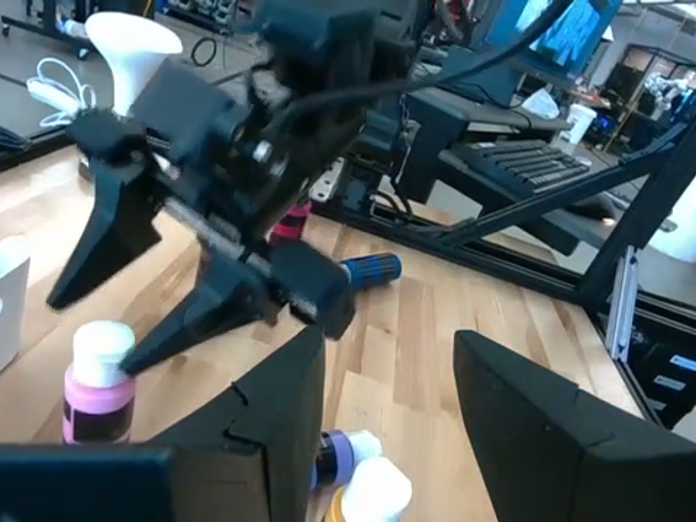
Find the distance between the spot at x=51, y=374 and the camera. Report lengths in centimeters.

31.0 cm

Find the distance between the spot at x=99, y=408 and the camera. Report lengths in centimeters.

22.5 cm

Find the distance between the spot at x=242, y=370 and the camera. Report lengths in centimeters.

36.7 cm

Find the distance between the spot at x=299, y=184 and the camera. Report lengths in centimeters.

26.5 cm

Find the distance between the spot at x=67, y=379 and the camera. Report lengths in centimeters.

22.6 cm

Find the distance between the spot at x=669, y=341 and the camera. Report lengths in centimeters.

66.6 cm

